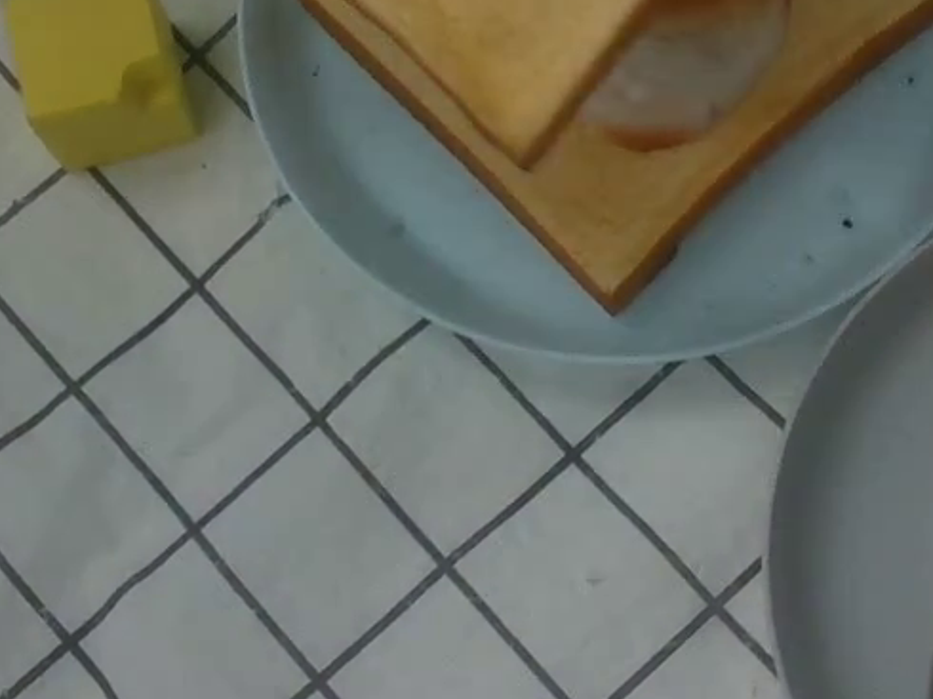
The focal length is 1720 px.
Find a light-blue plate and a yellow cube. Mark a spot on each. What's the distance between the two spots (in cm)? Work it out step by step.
Light-blue plate: pixel (846, 199), depth ≈ 41.2 cm
Yellow cube: pixel (92, 31), depth ≈ 41.5 cm
Offset across the image ≈ 18.5 cm
Depth offset = 41.5 − 41.2 = 0.3 cm
Total distance = √(offset across the image² + depth offset²) = √(18.5² + 0.3²) = 18.5 cm
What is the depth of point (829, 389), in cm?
38.8
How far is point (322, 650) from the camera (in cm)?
40.0
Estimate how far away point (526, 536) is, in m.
0.401
